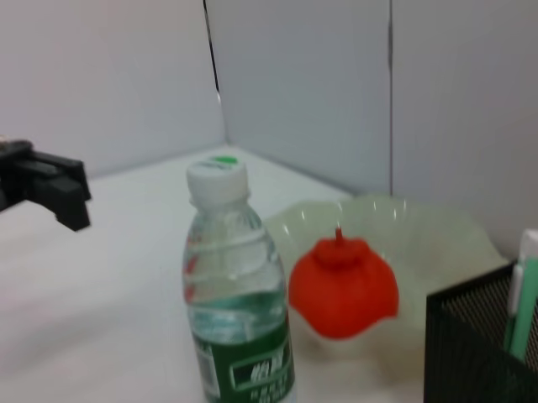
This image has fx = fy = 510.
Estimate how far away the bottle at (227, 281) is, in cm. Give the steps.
True size ≈ 5.8 cm
Opposite edges: (182, 286), (283, 276)
Apparent size = sqrt((283 - 182)^2 + (286 - 276)^2) = 101 px
Distance from the camera = focal length * true size / apparent size = 510 * 5.8 / 101 = 29.3 cm
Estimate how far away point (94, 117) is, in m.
0.793
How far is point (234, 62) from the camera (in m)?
0.814
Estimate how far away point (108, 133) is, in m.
0.811
